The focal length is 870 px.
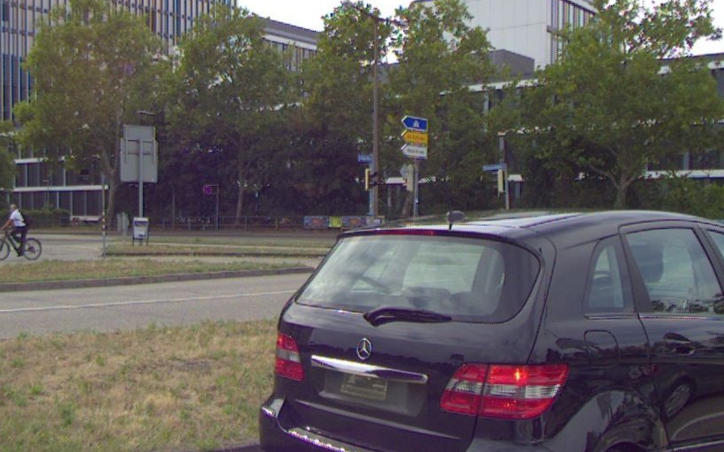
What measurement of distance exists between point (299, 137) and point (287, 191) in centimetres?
361

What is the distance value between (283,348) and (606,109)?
40.7 m

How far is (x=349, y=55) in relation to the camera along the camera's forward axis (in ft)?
163

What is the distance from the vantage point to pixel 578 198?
46582 mm

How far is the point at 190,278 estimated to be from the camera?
685 inches

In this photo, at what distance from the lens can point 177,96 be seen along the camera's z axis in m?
54.5

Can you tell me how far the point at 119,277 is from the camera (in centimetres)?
1769

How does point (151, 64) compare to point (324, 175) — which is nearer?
point (324, 175)

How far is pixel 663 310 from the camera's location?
408cm

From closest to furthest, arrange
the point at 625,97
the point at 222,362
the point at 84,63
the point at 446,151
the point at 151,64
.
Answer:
the point at 222,362 → the point at 625,97 → the point at 446,151 → the point at 151,64 → the point at 84,63

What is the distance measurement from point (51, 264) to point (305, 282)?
15989mm

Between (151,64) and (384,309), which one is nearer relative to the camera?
(384,309)

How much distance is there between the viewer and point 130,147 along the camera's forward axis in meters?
36.2

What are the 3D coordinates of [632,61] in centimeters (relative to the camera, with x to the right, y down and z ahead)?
(1235, -734, 4234)

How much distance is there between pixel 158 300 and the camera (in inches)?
494

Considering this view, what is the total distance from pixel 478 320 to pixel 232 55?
2017 inches

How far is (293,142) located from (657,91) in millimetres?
21726

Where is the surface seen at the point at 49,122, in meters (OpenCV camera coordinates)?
(-22.83, -7.24, 61.05)

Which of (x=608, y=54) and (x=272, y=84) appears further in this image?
(x=272, y=84)

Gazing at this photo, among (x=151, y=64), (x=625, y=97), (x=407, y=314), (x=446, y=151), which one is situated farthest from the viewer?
(x=151, y=64)

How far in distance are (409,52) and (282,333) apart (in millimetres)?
43849

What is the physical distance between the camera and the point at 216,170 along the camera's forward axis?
5825 cm

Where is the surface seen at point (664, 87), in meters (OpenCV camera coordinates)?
(13.78, -6.16, 42.49)
